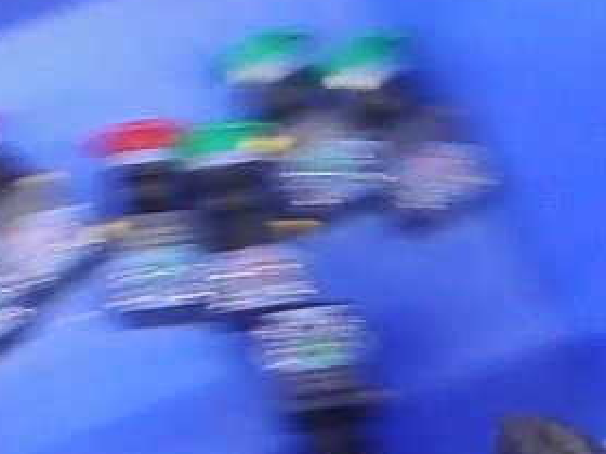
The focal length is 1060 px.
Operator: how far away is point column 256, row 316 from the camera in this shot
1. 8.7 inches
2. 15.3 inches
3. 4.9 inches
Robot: 2
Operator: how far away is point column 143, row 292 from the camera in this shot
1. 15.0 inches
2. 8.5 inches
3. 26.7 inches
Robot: 1
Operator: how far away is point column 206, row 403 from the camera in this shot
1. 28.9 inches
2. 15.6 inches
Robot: 2
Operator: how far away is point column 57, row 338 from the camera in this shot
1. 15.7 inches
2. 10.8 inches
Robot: 1
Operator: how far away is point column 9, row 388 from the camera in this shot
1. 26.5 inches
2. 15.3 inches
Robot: 2
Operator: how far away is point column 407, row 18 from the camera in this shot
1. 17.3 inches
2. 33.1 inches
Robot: 1
